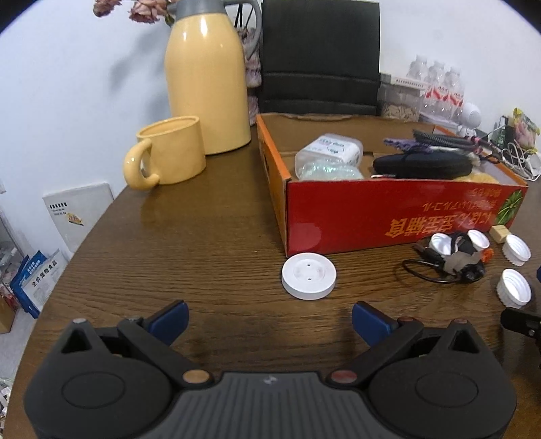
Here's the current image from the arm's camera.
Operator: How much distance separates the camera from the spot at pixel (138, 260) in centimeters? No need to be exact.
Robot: 21
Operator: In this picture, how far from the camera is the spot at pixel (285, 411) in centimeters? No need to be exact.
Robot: 5
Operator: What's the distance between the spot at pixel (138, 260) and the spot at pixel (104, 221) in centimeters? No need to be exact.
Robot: 11
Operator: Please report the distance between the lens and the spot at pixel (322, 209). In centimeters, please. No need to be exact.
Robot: 17
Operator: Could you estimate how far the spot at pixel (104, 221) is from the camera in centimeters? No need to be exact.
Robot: 27
